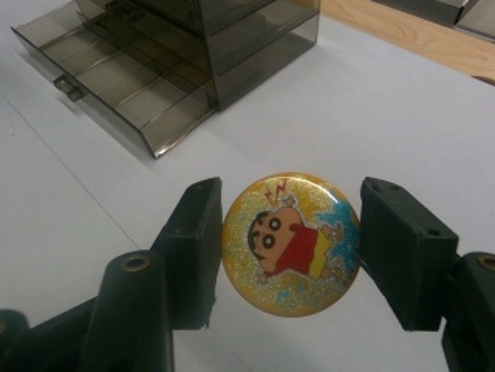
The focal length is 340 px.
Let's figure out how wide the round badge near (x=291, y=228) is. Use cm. Close to 3.5 cm.
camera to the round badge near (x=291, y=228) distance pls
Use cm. 8.6 cm.
